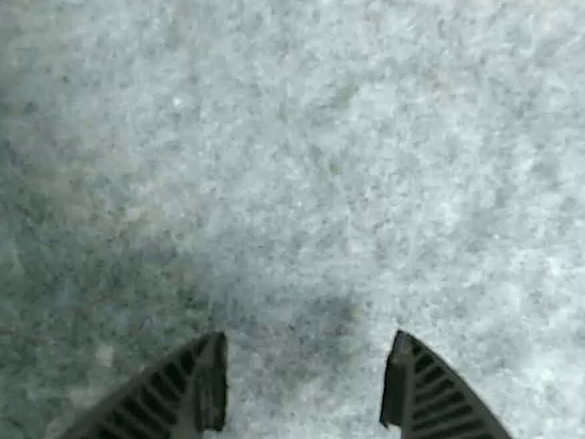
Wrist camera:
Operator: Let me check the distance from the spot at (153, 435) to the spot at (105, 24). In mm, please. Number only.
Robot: 97
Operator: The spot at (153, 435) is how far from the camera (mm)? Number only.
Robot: 94
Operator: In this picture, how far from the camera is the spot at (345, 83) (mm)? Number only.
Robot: 146
